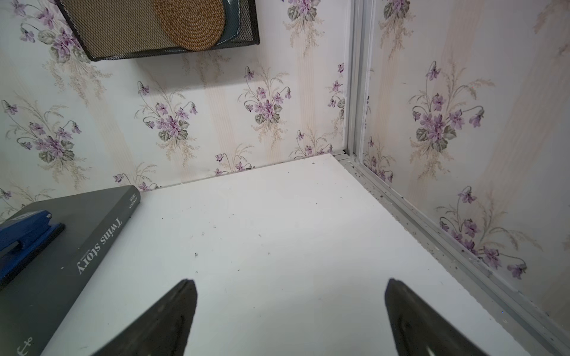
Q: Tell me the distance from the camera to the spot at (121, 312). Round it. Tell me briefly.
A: It's 23 centimetres away.
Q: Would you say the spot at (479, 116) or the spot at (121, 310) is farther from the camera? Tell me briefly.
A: The spot at (479, 116) is the farther one.
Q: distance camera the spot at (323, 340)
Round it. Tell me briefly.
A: 19 centimetres from the camera.
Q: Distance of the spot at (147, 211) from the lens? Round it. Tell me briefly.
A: Roughly 39 centimetres from the viewpoint.
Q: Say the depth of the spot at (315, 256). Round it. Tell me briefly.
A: The spot at (315, 256) sits about 27 centimetres away.
